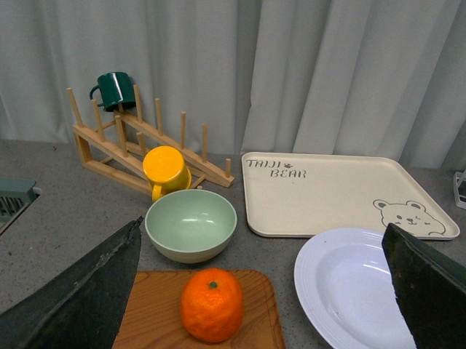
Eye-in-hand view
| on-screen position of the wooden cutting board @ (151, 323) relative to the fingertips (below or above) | Below. |
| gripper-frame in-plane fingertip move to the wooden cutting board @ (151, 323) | Left: 10.8 cm, then down: 25.6 cm. |
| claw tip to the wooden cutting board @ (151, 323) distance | 30.8 cm. |
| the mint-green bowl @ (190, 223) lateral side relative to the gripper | Left. |
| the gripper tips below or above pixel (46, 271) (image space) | Above. |
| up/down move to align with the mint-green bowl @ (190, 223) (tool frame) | Down: 24.3 cm. |
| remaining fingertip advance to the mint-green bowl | 30.8 cm. |
